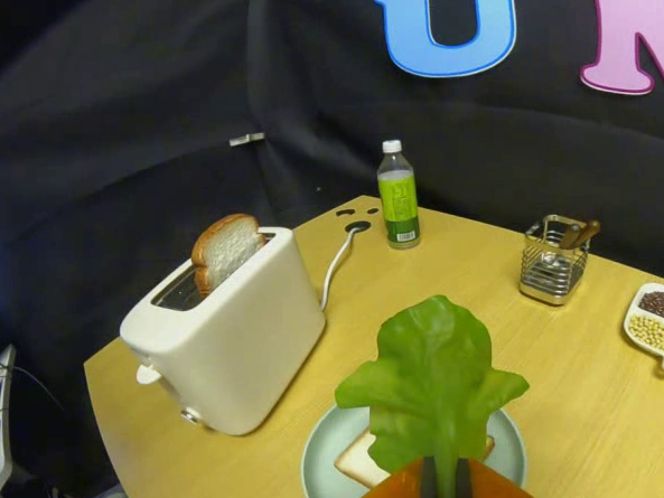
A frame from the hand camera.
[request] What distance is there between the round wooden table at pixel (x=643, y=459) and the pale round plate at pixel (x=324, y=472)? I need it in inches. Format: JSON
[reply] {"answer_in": 11.6}
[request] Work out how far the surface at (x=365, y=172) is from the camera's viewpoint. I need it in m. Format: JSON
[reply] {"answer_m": 0.919}
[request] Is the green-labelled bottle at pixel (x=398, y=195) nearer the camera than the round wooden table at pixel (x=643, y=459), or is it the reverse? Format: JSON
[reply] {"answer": "round wooden table"}
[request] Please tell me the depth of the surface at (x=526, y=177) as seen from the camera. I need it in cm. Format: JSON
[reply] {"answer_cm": 58.3}
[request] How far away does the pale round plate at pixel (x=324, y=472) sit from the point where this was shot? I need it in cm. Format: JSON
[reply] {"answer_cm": 25.9}
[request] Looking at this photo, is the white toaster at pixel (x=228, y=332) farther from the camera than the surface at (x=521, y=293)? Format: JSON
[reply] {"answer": false}
